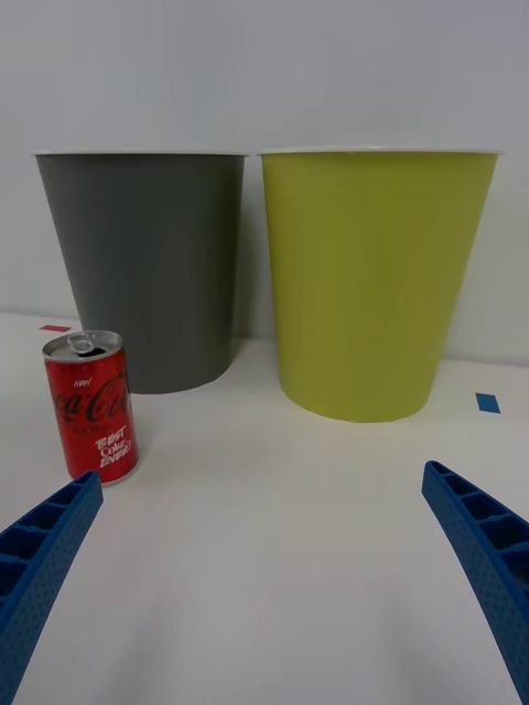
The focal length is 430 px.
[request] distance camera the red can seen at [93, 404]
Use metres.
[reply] Depth: 0.285 metres.
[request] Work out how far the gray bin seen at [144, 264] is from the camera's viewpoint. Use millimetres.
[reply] 381 millimetres, roughly.
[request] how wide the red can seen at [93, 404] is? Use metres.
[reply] My estimate is 0.049 metres.
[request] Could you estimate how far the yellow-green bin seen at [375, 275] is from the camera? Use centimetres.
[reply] The yellow-green bin seen at [375, 275] sits about 33.2 centimetres away.
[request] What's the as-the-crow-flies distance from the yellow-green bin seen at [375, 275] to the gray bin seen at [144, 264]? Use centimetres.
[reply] My estimate is 19.8 centimetres.
